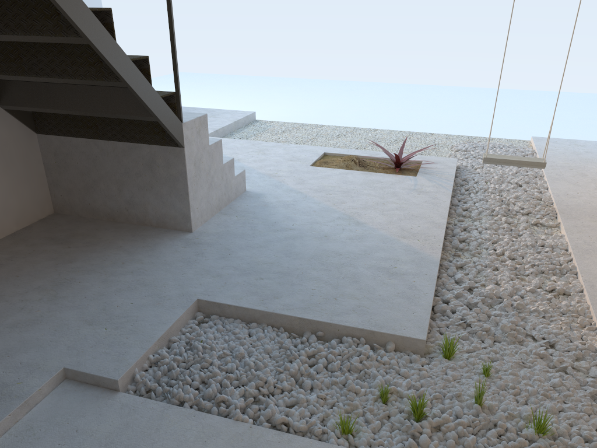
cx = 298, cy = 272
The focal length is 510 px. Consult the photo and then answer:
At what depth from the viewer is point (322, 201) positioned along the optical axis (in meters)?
4.09

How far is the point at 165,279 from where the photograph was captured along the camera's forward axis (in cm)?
293

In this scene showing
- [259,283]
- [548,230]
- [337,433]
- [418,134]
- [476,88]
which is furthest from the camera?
[476,88]

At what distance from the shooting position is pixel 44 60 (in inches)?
106

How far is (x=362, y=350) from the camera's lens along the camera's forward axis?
2.42 meters

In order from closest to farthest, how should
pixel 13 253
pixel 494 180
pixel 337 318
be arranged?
pixel 337 318, pixel 13 253, pixel 494 180

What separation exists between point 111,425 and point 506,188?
399 centimetres

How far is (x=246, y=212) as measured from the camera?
386 cm

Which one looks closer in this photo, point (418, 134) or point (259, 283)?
point (259, 283)

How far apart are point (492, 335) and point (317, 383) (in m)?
0.98

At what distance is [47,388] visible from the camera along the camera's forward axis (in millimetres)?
2141

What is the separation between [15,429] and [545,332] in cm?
244

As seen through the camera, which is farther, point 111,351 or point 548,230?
point 548,230

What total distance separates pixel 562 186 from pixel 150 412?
164 inches

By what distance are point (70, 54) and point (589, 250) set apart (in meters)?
3.36

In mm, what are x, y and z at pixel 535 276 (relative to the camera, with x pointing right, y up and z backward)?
(1490, -22, -3235)

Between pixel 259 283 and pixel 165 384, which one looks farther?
pixel 259 283

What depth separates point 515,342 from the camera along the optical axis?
2.55 meters

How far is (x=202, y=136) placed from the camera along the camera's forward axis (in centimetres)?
344

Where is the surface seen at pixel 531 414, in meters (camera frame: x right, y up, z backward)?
(0.93, -0.57, -2.05)

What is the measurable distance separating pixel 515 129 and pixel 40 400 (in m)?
10.0

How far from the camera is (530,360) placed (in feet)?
7.90

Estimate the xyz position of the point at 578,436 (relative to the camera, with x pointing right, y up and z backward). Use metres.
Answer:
(1.05, -0.62, -1.94)
